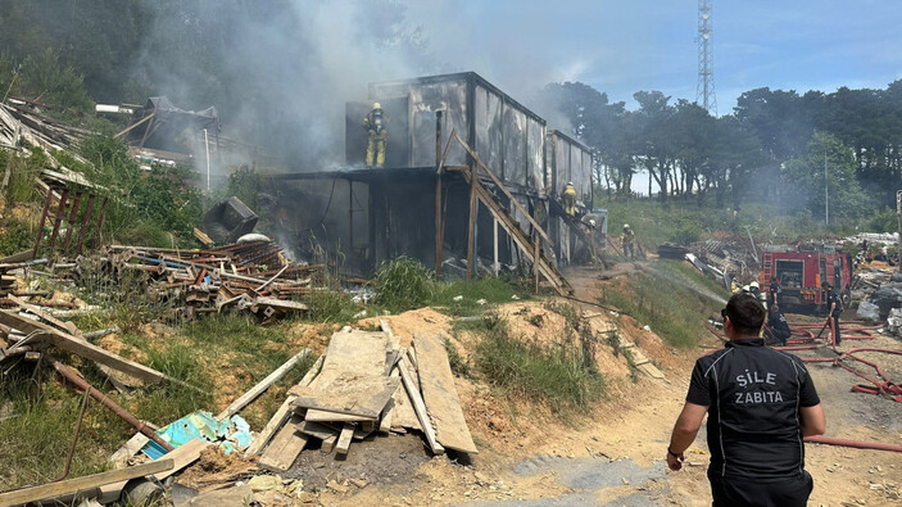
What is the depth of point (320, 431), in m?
4.762
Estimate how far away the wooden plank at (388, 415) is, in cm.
504.3
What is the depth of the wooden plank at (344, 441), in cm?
462.1
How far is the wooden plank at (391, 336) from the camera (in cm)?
689.3
